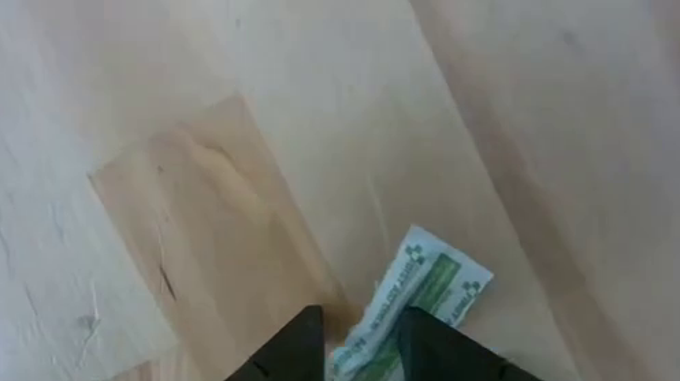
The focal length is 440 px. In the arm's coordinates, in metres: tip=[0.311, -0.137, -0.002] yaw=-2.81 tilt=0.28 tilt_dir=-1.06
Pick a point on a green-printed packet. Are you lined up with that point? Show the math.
Green-printed packet: at (435, 280)
Going straight down, the gripper lands at: (367, 324)
Offset right in the image ≈ 0.015 m
Offset up in the image ≈ 0.012 m
Image right, in the arm's axes = (cos(yaw), sin(yaw)) = (cos(-2.81), sin(-2.81)) = (-0.946, -0.326)
Image up, in the arm's axes = (-sin(yaw), cos(yaw)) = (0.326, -0.946)
Move = offset right × image right + offset up × image up = 0.015 × (-0.946, -0.326) + 0.012 × (0.326, -0.946) = (-0.010, -0.016) m
Goal = tip + move = (0.311, -0.137) + (-0.010, -0.016) = (0.301, -0.153) m
Distance to move = √((-0.010)² + (-0.016)²) = 0.019 m
Lined up (within 0.02 m)? 0.019 < 0.02, so yes
